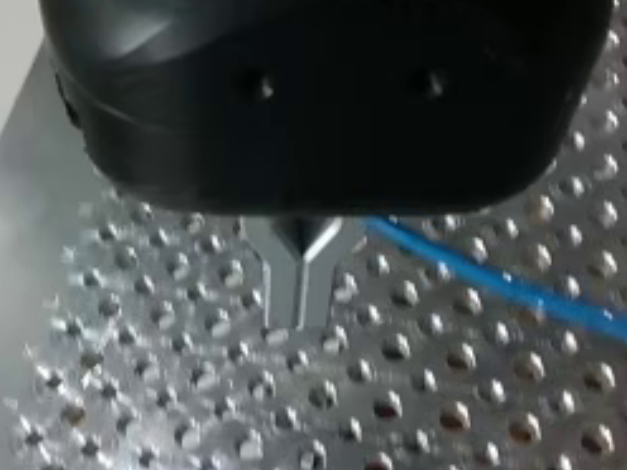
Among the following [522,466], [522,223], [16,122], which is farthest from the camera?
[16,122]

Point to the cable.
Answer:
(565, 309)

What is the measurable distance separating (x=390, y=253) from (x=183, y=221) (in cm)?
7.7

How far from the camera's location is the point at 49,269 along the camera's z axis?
10.84 inches

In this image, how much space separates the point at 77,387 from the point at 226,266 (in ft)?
0.217

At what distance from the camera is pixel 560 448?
232 millimetres

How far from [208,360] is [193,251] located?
4.3cm

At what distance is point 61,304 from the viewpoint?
267 millimetres

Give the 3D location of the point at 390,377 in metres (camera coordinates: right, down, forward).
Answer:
(0.024, 0.045, 0.246)

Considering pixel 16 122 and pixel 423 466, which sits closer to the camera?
pixel 423 466

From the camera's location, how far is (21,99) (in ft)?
1.046

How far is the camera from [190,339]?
25.8 centimetres

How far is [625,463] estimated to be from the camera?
0.752ft

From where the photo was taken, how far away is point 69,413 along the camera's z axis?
24.6 centimetres

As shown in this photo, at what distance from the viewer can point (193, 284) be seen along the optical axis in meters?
0.268

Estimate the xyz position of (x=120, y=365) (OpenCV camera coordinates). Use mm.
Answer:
(-65, 44, 254)

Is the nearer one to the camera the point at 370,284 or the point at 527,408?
the point at 527,408
